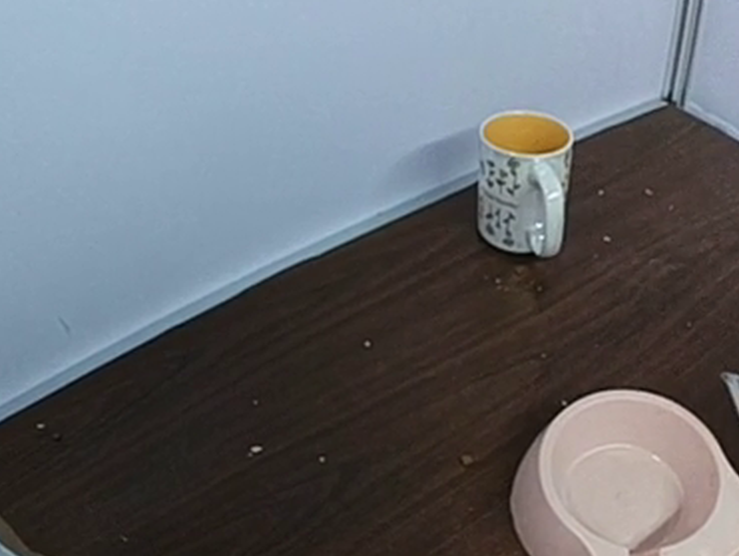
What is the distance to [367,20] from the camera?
0.610 m

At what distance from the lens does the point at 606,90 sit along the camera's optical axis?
84.6 cm

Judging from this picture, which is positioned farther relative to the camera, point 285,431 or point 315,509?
point 285,431

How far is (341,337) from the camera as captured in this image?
1.965ft

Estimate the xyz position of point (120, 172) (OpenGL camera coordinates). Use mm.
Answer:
(-216, 95, -555)

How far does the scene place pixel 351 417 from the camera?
0.532m

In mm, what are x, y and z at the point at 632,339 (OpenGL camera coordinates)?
(235, -52, -567)

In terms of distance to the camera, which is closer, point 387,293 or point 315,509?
point 315,509

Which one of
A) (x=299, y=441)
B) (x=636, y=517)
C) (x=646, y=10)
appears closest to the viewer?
(x=636, y=517)

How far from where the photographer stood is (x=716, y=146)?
2.634 feet

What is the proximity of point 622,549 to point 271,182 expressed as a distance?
1.493 feet

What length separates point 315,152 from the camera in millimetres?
658

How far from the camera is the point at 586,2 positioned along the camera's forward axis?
74.4 cm

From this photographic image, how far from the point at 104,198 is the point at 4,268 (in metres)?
0.108

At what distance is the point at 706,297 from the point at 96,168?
0.574m

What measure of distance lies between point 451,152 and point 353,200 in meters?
0.130

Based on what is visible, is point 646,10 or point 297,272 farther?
point 646,10

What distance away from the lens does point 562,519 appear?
394 mm

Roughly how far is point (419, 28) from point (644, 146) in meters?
0.352

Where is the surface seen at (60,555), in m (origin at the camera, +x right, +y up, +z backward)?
(-0.245, -0.208, -0.454)

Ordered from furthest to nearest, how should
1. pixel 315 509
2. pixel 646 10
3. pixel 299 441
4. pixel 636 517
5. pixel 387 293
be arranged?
pixel 646 10
pixel 387 293
pixel 299 441
pixel 315 509
pixel 636 517

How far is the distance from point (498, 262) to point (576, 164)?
0.214 metres

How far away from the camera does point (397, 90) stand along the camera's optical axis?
673 millimetres
